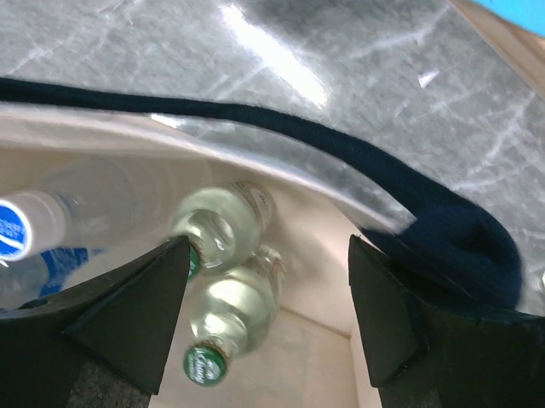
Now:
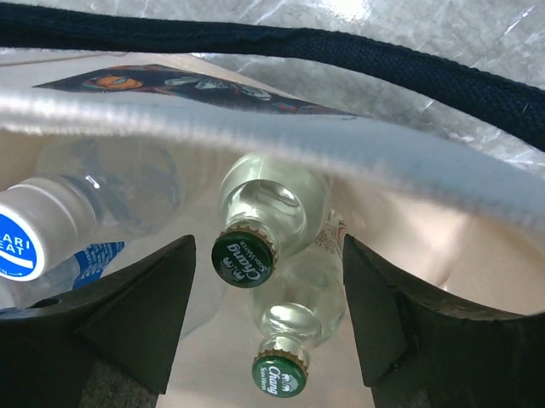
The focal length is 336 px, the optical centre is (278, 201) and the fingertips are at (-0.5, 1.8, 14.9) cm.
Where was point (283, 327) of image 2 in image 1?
[215, 328]
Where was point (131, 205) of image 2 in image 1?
[98, 220]
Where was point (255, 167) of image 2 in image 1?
[206, 199]
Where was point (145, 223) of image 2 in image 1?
[106, 237]
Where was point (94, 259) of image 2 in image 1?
[62, 270]
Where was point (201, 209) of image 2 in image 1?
[151, 238]
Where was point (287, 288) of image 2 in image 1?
[222, 301]
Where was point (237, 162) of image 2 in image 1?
[189, 197]
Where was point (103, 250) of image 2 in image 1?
[70, 262]
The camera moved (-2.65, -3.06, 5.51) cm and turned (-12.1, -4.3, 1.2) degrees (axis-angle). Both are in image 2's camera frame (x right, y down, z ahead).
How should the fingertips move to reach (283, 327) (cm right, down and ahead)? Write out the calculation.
Same point in image 1: (215, 328)
Lens distortion: small
With the camera's turn undone = (215, 328) rotated by (12.1, 4.3, -1.2) degrees = (245, 252)
Parallax in y = 252 - 327 = -75 px
Pixels from centre = 252 - 201 = 51 px
Depth = (focal length * move down - pixels from centre * move ahead) / parallax = (336 * (-3.06) - 51 * 5.51) / (-75) = (-1028.16 - 281.01) / (-75) = -1309.17 / (-75) = 17.5 cm
Right of the camera = (x - centre x) * depth / focal length = (283 - 278) * 17.5 / 336 = 0.3 cm
Down from the camera = (y - centre y) * depth / focal length = (327 - 201) * 17.5 / 336 = 6.6 cm
Offset = (right, down, depth) - fingertips = (0.3, 6.6, 17.5) - (-0.5, 1.8, 14.9) = (0.8, 4.8, 2.6) cm
Would the fingertips close on that exact spot? no
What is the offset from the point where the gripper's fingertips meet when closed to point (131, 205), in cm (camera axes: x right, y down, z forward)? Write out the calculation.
Same point in image 1: (98, 220)
Lens distortion: small
With the camera's turn undone = (98, 220) rotated by (12.1, 4.3, -1.2) degrees = (128, 153)
Parallax in y = 153 - 205 = -52 px
Pixels from centre = 153 - 201 = -48 px
Depth = (focal length * move down - pixels from centre * move ahead) / parallax = (336 * (-3.06) - (-48) * 5.51) / (-52) = (-1028.16 - (-264.48)) / (-52) = -763.68 / (-52) = 14.7 cm
Right of the camera = (x - centre x) * depth / focal length = (131 - 278) * 14.7 / 336 = -6.4 cm
Down from the camera = (y - centre y) * depth / focal length = (205 - 201) * 14.7 / 336 = 0.2 cm
Offset = (right, down, depth) - fingertips = (-6.4, 0.2, 14.7) - (-0.5, 1.8, 14.9) = (-5.9, -1.6, -0.2) cm
Would the fingertips close on that exact spot? no
